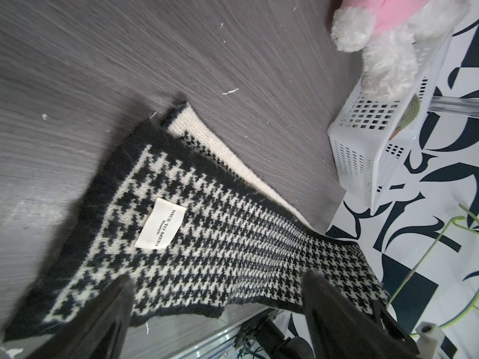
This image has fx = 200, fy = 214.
Turning the picture 90 degrees anticlockwise into portrait, which half would hold the white perforated basket located at (358, 149), the bottom or top? Format: JSON

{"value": "top"}

In a right-to-left scan of the image, is the white perforated basket located at (358, 149) met after or before the midpoint? Format: JSON

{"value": "before"}

